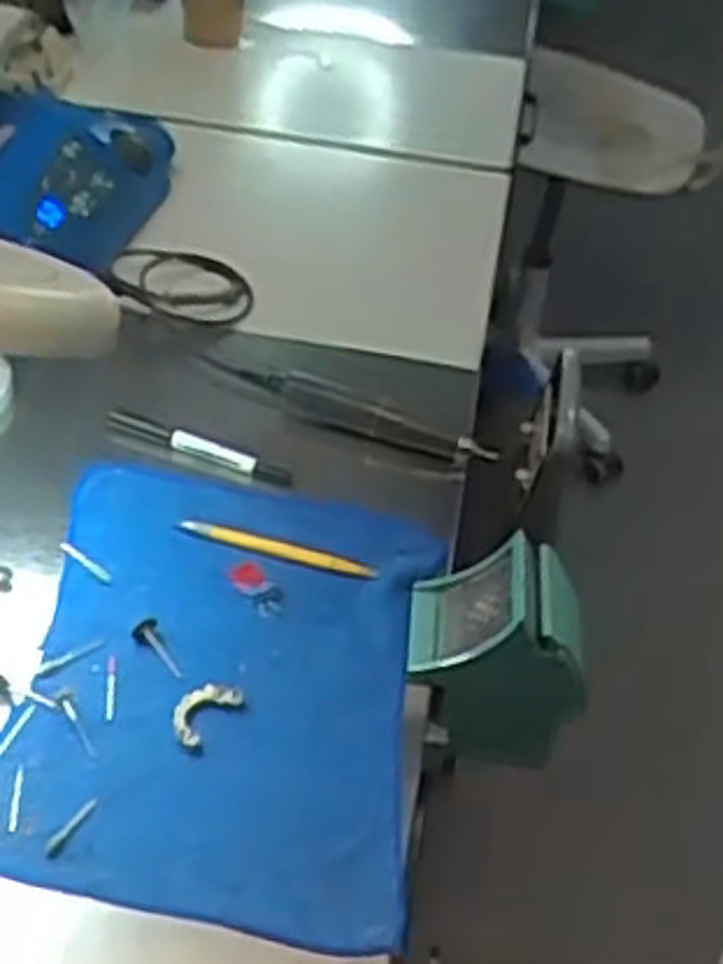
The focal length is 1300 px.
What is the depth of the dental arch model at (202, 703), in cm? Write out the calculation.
Edges: (177, 743), (237, 687)
Actual span across the view ≈ 4.8 cm
Apparent span = sqrt((237 - 177)^2 + (743 - 687)^2) = 82 px
Depth = focal length * actual span / apparent span = 1300 * 4.8 / 82 = 76.1 cm
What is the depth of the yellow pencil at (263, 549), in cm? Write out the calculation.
Edges: (178, 522), (375, 575)
Actual span across the view ≈ 13.4 cm
Apparent span = sqrt((375 - 178)^2 + (575 - 522)^2) = 204 px
Depth = focal length * actual span / apparent span = 1300 * 13.4 / 204 = 85.4 cm
